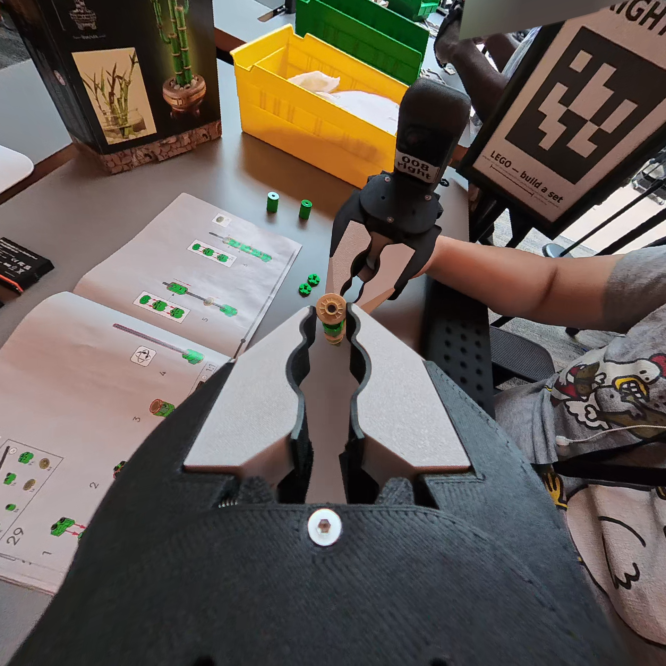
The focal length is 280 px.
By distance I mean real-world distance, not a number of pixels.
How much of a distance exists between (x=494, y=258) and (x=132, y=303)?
1.437ft

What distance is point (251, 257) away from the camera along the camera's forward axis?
14.19 inches

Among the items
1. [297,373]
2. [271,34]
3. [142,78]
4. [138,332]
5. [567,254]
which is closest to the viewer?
[297,373]

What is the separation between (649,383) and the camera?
0.28 m

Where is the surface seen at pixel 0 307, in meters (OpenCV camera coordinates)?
(-0.302, -0.023, 0.254)

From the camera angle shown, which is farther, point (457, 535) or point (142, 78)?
point (142, 78)

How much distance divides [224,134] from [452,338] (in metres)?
0.49

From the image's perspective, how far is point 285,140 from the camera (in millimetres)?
471

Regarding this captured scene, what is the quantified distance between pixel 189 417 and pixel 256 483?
0.03 m

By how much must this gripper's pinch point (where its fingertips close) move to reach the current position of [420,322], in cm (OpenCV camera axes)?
(12.3, 0.0, 23.5)

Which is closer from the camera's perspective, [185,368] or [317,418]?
[185,368]

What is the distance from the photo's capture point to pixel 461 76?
682mm

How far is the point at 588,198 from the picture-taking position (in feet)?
1.61

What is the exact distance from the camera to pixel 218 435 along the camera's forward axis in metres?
0.07

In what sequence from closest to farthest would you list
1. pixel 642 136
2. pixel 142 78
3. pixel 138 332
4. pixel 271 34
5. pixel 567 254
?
pixel 138 332 → pixel 142 78 → pixel 642 136 → pixel 271 34 → pixel 567 254

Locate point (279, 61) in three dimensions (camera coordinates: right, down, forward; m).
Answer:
(-0.097, -0.497, 0.511)

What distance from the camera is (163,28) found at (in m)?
0.31

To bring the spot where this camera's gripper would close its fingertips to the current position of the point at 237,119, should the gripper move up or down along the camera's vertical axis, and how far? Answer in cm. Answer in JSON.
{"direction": "up", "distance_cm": 36.6}

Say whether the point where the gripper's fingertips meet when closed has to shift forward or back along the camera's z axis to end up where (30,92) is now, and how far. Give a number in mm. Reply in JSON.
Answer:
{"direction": "forward", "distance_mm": 238}

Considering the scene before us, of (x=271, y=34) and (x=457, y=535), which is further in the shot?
(x=271, y=34)

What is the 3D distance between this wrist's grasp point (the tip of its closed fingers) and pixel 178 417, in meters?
0.10

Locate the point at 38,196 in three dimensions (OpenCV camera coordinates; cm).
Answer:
(-33.5, -15.5, 31.8)

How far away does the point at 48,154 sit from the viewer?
348mm

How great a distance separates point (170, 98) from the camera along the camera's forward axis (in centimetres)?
35.9

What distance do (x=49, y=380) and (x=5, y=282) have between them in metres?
0.11

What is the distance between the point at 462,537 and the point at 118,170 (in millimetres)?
500

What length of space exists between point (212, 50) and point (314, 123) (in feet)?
0.50
